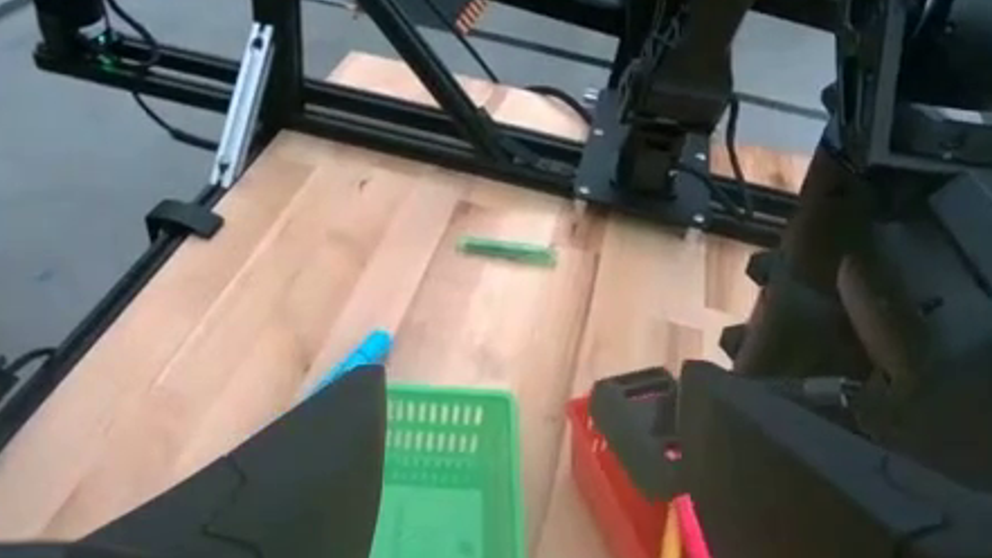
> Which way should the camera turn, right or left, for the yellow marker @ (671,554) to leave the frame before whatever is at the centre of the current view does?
Left.
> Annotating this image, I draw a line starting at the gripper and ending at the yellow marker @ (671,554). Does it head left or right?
Right.
